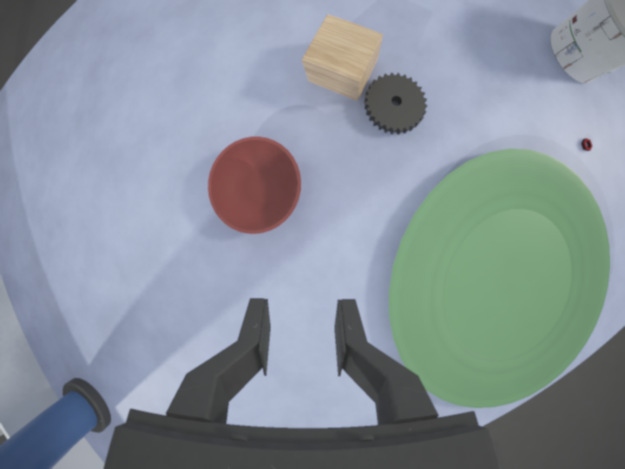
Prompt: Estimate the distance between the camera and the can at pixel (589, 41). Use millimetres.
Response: 170

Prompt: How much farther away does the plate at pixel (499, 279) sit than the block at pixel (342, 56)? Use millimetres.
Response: 46

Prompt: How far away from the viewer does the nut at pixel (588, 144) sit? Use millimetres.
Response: 235

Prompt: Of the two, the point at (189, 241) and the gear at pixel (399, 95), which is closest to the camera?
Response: gear at pixel (399, 95)

